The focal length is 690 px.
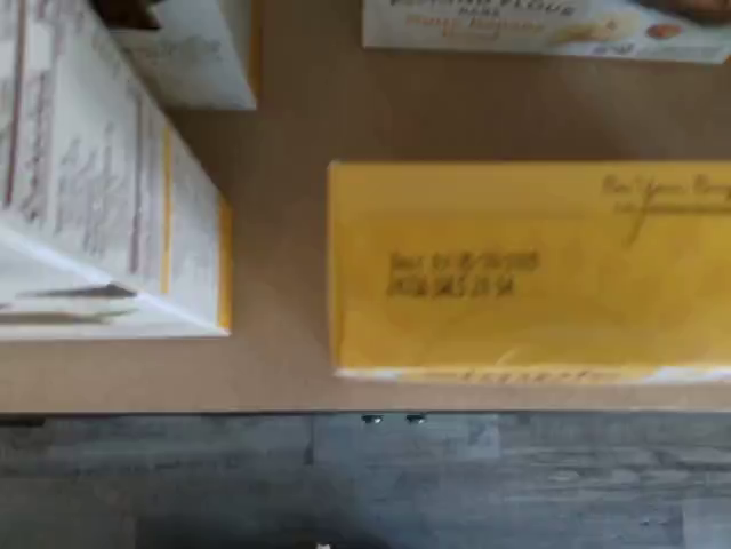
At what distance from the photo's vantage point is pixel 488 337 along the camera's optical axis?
0.467 feet

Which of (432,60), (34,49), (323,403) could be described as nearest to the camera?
(34,49)

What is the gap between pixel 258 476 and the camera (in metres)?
0.989

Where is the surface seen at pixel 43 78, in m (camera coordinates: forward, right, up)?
(0.118, -0.056, 0.035)

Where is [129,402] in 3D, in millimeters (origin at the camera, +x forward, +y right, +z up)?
(275, -97, -46)

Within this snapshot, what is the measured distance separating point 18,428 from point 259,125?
0.886 meters

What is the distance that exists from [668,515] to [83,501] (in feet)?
2.721

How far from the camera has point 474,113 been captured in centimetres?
29.5

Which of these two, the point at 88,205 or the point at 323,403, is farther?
the point at 323,403

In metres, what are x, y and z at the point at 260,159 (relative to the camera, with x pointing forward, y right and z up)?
(0.291, -0.048, 0.054)

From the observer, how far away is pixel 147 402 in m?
0.275

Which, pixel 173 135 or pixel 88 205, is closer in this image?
pixel 88 205

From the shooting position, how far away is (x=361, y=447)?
0.997 m

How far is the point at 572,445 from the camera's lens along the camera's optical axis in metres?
1.000

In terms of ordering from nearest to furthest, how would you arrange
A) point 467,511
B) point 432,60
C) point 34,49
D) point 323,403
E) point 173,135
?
1. point 34,49
2. point 173,135
3. point 323,403
4. point 432,60
5. point 467,511

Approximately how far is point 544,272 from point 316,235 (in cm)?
15.4

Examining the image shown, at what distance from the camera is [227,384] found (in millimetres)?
276

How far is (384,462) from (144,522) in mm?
348

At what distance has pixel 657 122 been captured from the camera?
0.297 m

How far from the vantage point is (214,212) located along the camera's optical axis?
0.249 metres

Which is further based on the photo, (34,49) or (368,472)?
(368,472)

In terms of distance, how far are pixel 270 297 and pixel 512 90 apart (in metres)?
0.136

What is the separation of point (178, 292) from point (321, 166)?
0.362 feet
